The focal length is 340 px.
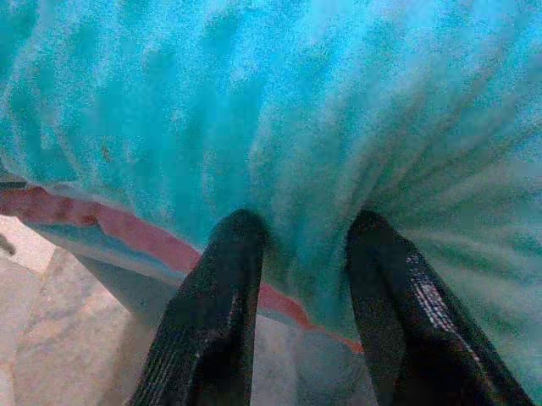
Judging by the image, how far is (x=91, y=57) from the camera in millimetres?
94

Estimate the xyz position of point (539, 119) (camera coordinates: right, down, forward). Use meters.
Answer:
(0.060, -0.018, 0.077)

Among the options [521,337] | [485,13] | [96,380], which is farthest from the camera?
[96,380]

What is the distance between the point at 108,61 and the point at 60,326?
0.595 m

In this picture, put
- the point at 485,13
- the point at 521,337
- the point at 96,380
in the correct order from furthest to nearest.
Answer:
the point at 96,380, the point at 521,337, the point at 485,13

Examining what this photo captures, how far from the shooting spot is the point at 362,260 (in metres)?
0.083

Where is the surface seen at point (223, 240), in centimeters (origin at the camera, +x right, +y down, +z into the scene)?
(-1.1, 0.9, 8.2)

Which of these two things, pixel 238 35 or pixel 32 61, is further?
pixel 32 61

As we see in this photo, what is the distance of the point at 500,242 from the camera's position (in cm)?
9.4

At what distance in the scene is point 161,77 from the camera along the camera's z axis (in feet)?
0.297

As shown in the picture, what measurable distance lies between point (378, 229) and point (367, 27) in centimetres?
4.7

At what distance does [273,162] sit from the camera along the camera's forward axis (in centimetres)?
8.5

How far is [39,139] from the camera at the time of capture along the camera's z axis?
0.383 ft

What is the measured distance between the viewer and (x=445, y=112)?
74 millimetres

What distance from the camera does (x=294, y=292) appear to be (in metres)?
0.105

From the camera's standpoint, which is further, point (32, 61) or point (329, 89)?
point (32, 61)

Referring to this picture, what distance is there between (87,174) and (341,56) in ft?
0.285

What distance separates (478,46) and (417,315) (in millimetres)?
56

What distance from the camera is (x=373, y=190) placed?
87 millimetres

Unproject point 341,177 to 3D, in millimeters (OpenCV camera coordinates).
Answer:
(17, -6, 80)

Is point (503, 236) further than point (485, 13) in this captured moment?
Yes

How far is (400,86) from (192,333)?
0.063 metres
